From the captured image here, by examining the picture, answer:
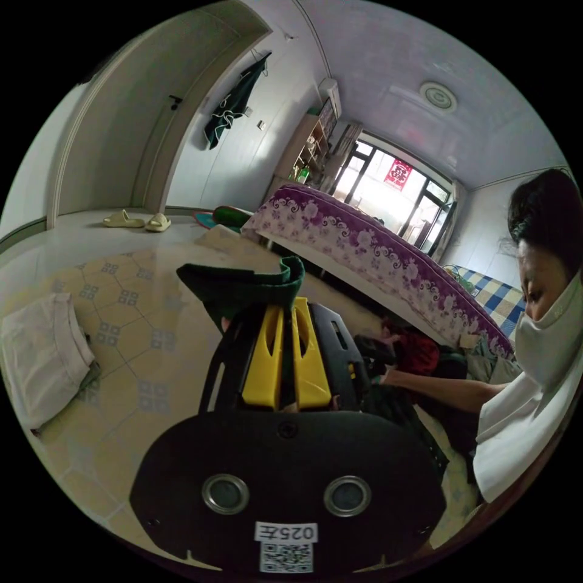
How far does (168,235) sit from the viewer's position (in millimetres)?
1093

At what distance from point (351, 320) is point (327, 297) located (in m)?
0.240

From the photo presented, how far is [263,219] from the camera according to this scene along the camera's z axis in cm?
120.7

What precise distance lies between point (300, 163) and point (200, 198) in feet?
7.123

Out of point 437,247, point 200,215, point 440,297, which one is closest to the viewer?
point 440,297

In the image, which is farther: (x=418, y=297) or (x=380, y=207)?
(x=380, y=207)

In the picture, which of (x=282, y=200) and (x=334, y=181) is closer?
(x=282, y=200)

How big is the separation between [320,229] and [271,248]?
1.418 feet

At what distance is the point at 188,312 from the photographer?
618 mm

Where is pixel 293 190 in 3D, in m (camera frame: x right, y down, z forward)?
(-0.012, -0.790, 1.110)

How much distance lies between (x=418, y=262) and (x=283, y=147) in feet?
10.540

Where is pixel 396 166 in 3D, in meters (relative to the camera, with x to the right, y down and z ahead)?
(2.742, -3.566, 3.288)

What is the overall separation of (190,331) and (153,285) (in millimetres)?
344

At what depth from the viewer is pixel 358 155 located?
3.445 metres

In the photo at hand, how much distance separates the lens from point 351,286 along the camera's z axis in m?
1.228

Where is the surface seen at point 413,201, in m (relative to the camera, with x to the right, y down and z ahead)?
(3.188, -2.585, 3.470)

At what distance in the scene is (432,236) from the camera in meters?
3.413

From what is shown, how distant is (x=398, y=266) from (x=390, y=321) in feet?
1.450

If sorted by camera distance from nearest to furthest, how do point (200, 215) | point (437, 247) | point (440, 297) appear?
1. point (440, 297)
2. point (200, 215)
3. point (437, 247)

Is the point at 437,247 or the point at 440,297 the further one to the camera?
the point at 437,247

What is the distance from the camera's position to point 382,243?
102.5 centimetres

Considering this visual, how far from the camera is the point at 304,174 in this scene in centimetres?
297.0

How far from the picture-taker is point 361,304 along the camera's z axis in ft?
4.158
